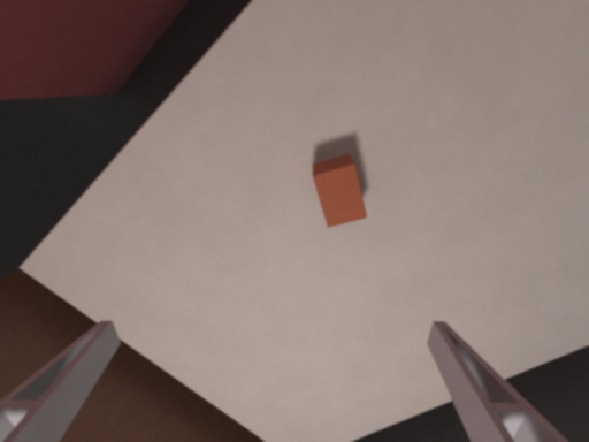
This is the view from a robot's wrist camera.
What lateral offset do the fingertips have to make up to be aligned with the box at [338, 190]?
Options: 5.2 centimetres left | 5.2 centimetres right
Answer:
5.2 centimetres right
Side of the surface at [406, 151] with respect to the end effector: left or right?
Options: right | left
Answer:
right
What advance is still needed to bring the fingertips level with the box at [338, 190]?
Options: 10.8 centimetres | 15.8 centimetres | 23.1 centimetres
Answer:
23.1 centimetres
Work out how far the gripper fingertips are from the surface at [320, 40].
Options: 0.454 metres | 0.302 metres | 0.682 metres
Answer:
0.302 metres
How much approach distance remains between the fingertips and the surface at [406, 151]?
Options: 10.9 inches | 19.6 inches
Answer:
10.9 inches
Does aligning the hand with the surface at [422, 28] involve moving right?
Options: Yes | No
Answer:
Yes
